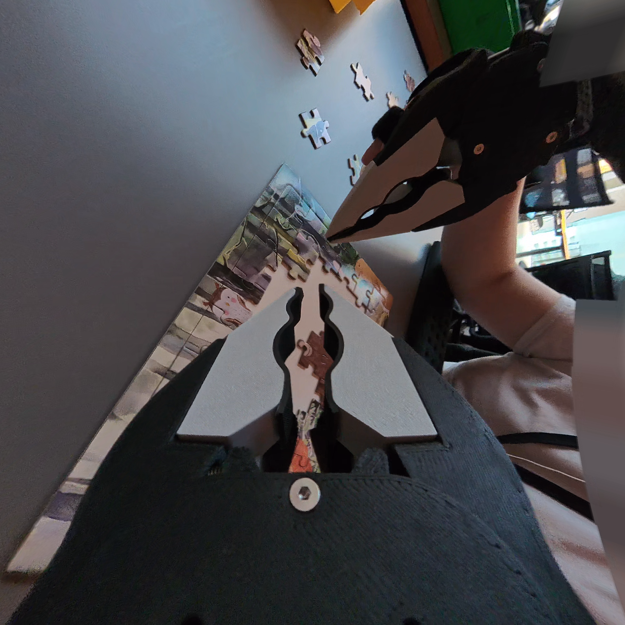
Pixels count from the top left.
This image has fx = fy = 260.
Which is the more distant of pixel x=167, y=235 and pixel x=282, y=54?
pixel x=282, y=54

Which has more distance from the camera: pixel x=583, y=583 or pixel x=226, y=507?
pixel x=583, y=583

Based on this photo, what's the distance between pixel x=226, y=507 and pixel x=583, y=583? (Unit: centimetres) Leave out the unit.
43.1

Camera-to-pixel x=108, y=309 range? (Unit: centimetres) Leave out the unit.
14.3

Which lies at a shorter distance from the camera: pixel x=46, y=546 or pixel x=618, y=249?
pixel x=46, y=546

